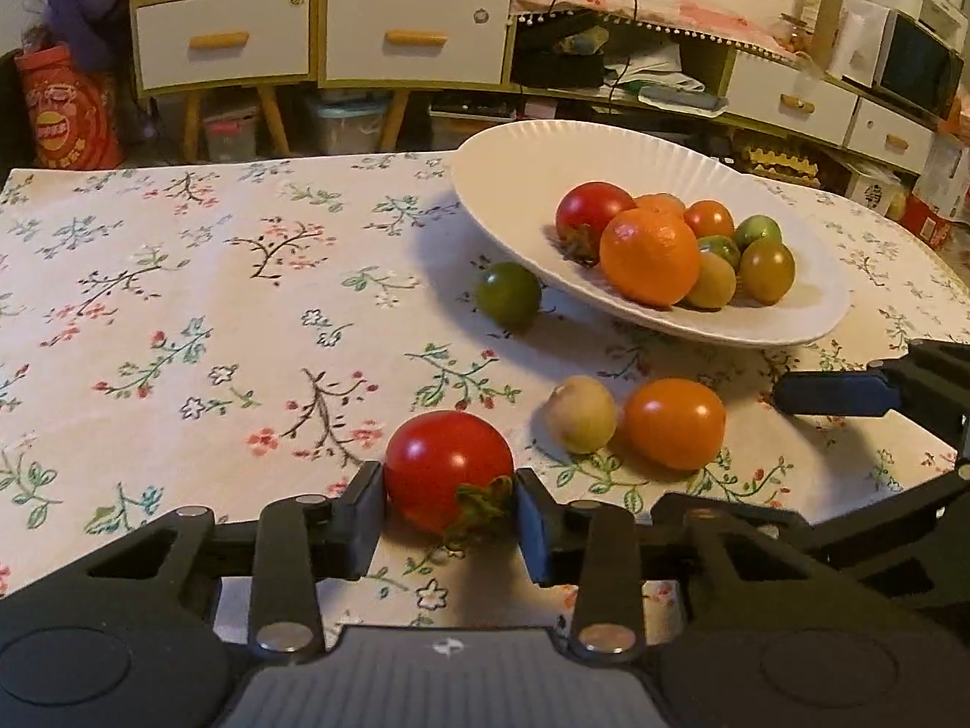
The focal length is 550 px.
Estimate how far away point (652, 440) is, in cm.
16.9
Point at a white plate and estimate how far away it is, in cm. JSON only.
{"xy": [523, 173], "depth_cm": 28.1}
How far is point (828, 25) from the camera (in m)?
0.950
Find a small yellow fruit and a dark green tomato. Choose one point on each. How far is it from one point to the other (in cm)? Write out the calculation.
Small yellow fruit: pixel (580, 413), depth ≈ 17.2 cm
Dark green tomato: pixel (507, 292), depth ≈ 21.7 cm
Gap in the image plane ≈ 4.7 cm
Depth gap = 21.7 − 17.2 = 4.5 cm
Total distance = √(gap in the image plane² + depth gap²) = √(4.7² + 4.5²) = 6.5 cm
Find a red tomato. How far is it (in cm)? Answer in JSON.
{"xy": [447, 469], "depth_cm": 13.5}
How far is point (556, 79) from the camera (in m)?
1.006
